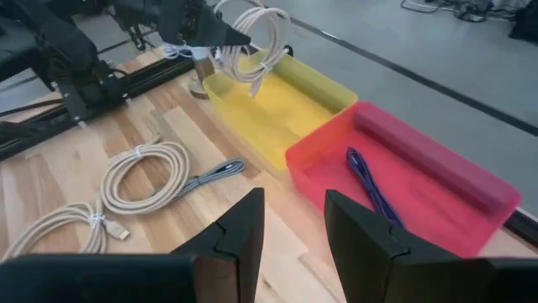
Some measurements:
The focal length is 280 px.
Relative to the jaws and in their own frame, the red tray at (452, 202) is 25.5 centimeters right, 15.1 centimeters down and 25.4 centimeters forward.
